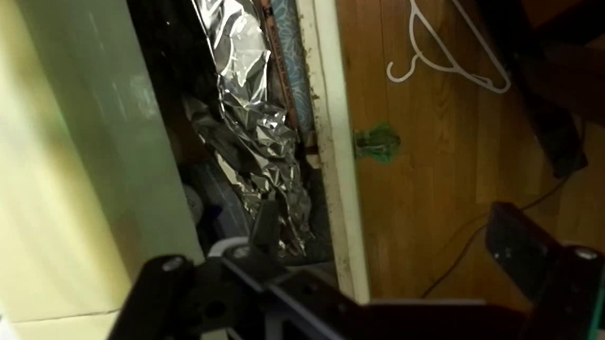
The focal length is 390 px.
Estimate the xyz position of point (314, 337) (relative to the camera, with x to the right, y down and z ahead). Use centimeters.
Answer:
(0.3, 3.5, 8.1)

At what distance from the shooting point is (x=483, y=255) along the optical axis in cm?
115.4

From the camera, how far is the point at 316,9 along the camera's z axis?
204 millimetres

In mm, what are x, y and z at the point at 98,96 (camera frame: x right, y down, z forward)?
(-84, -31, 162)

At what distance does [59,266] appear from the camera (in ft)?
0.466

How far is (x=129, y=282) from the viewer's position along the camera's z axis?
0.512 feet

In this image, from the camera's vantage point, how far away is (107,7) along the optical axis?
0.611 ft

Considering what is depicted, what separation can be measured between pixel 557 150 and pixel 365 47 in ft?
1.640

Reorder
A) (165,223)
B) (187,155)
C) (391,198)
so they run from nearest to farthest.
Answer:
(165,223), (187,155), (391,198)

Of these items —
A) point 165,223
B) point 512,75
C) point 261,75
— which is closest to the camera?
point 165,223

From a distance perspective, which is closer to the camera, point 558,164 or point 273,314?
point 273,314

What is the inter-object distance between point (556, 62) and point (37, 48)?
694 mm

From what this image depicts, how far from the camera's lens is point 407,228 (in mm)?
1140

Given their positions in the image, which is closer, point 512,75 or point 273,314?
point 273,314

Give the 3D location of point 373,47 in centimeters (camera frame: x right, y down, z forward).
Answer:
(17.4, -30.0, 95.6)

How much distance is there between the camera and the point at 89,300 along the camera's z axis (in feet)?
0.484

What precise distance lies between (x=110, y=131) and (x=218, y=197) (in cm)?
20.0

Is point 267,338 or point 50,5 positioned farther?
point 50,5

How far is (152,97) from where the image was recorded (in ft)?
0.747

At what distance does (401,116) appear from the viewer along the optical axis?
1.016m

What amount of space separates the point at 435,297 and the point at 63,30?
4.202 feet

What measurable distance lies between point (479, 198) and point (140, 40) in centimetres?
102.0

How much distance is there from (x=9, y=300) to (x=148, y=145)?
9.1cm
